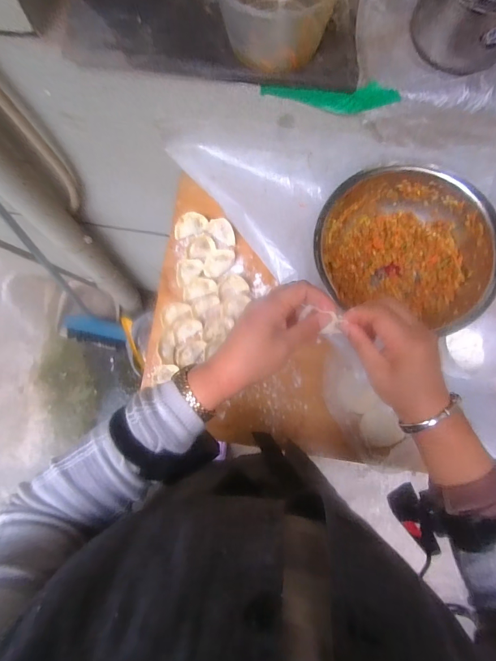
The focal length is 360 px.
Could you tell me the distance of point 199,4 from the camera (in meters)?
0.52

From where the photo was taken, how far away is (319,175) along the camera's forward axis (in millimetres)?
622

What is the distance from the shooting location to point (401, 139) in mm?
552

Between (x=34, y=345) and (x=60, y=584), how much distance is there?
1.44 m

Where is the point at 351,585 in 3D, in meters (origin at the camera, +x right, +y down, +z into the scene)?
(0.068, 0.169, 0.227)

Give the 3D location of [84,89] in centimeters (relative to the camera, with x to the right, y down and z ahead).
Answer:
(-24.8, -36.5, 56.2)

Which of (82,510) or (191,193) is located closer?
(82,510)

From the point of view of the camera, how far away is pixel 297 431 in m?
0.59

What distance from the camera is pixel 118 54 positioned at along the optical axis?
497mm

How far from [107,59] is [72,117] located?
15.6 centimetres

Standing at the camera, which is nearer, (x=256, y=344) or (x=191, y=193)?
(x=256, y=344)

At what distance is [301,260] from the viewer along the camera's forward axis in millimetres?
610

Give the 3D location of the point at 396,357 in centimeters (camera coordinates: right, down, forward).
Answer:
(13.6, 2.5, 32.4)

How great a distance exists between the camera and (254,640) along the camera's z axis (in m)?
0.18

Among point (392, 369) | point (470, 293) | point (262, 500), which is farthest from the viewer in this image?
point (470, 293)

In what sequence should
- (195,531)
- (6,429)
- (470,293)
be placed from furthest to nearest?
(6,429)
(470,293)
(195,531)

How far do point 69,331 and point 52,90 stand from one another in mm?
1033

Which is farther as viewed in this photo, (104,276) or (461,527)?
(104,276)

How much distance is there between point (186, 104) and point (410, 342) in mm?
495

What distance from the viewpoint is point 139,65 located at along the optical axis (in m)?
0.50

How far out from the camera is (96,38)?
0.49 m

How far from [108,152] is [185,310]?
0.37 metres

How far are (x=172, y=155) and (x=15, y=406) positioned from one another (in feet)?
4.17
